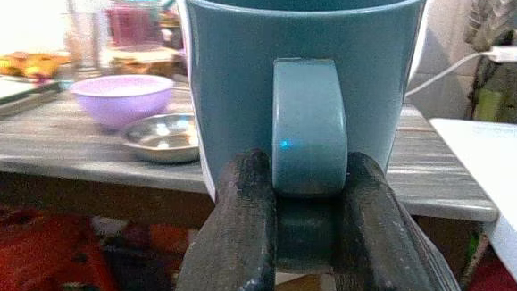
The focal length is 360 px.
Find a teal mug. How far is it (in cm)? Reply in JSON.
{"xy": [300, 54], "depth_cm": 8.7}
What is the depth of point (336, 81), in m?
0.08
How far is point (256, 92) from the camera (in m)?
0.09
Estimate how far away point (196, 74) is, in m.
0.11
